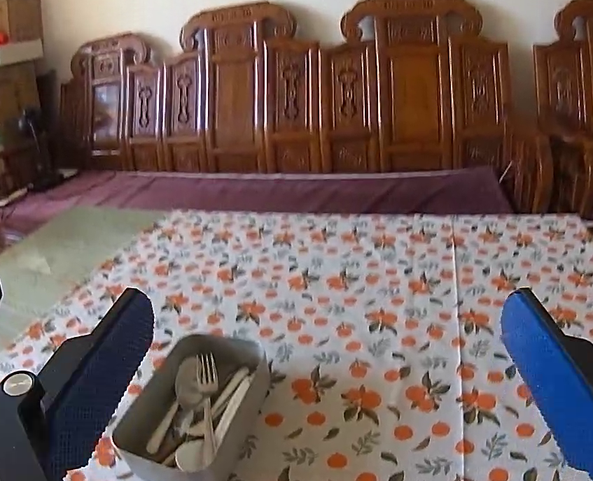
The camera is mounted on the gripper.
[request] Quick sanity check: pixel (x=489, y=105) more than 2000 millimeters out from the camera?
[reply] No.
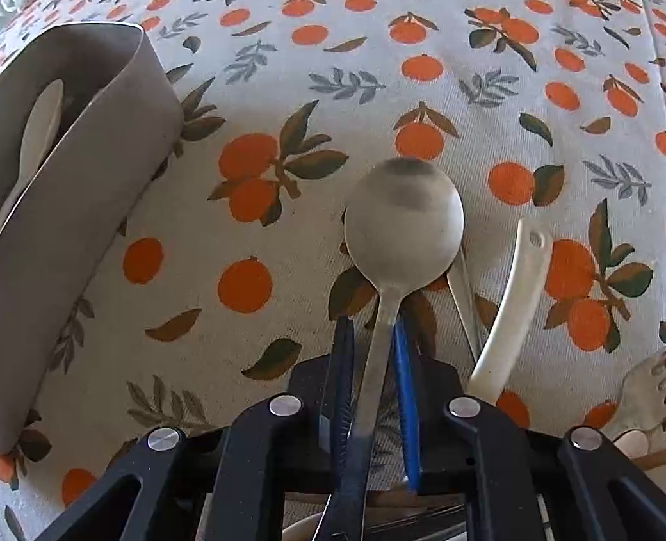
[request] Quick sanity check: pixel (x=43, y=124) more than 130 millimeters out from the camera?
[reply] Yes.
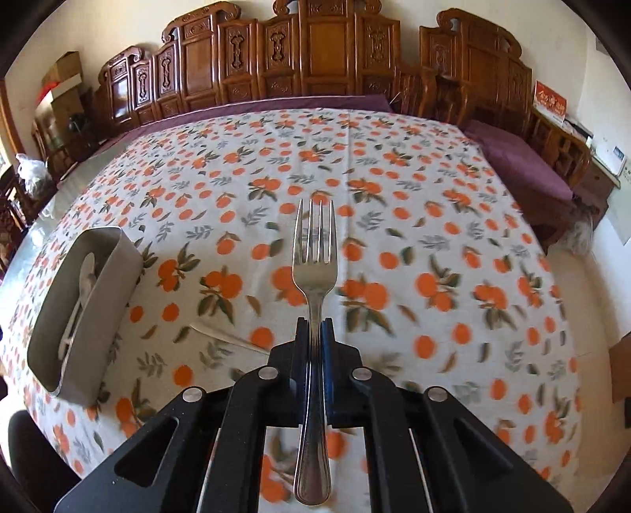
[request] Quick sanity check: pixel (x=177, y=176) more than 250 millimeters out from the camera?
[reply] Yes.
